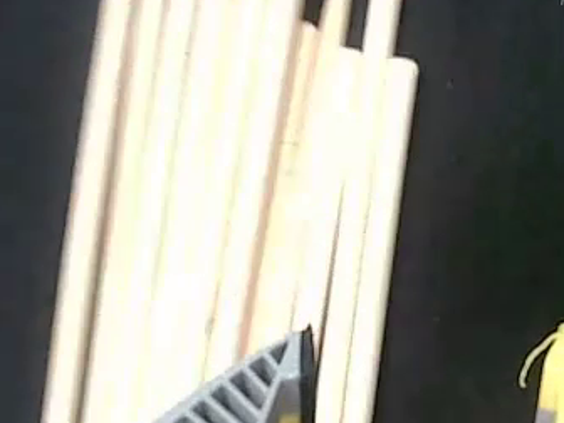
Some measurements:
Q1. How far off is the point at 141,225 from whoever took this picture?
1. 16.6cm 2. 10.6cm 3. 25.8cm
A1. 1

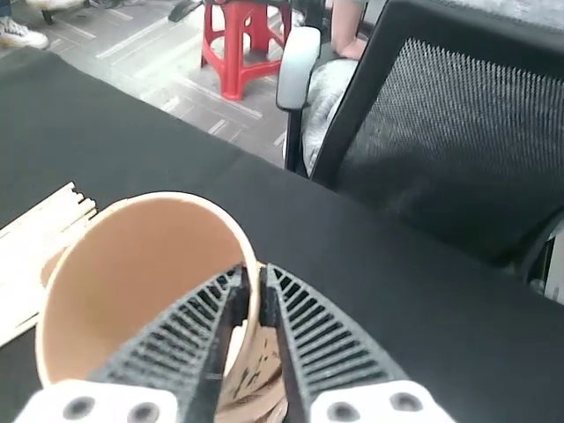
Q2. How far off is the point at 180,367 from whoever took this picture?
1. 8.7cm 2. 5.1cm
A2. 1

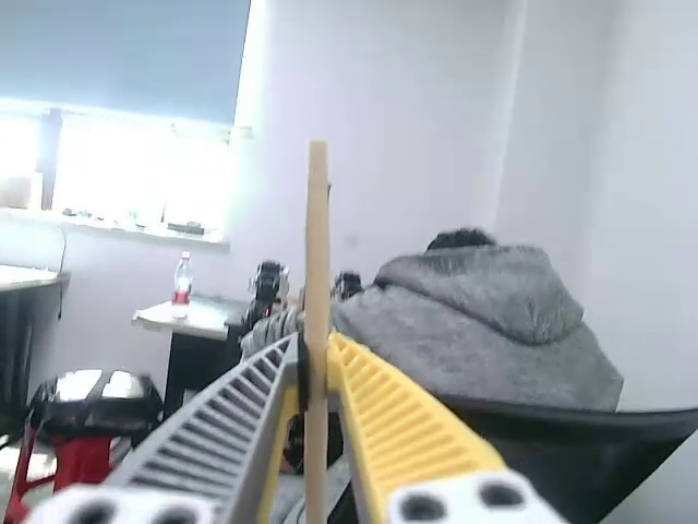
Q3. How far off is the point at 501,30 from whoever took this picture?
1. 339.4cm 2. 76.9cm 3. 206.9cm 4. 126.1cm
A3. 3

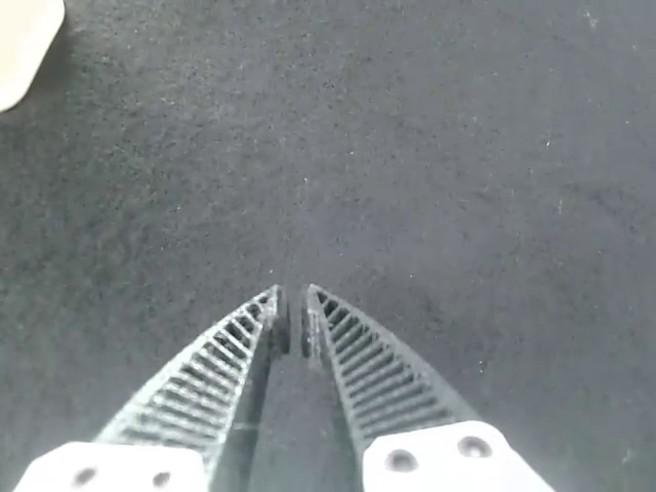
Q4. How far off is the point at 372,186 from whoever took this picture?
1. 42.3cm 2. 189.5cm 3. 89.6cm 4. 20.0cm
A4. 4

